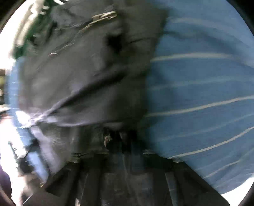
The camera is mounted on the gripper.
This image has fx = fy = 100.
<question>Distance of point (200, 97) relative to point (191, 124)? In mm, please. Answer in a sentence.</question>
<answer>In the real scene, point (191, 124) and point (200, 97) are separated by 40 millimetres, point to point.</answer>
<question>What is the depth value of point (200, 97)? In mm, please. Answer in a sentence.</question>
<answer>Seen from the camera, point (200, 97) lies at a depth of 111 millimetres.</answer>
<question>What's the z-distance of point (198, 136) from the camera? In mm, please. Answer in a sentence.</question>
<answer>The depth of point (198, 136) is 119 millimetres.</answer>
